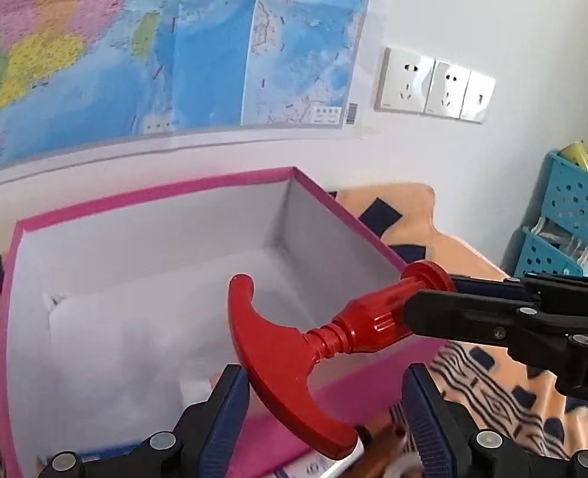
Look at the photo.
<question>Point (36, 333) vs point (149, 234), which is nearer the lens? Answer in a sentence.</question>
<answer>Point (36, 333) is closer.</answer>
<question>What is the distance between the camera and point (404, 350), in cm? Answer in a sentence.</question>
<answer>The depth is 19.9 cm.</answer>
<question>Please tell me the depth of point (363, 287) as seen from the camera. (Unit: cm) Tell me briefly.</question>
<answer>31.2 cm or so.</answer>
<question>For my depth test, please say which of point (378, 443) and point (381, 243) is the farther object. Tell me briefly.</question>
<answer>Farther: point (381, 243)</answer>
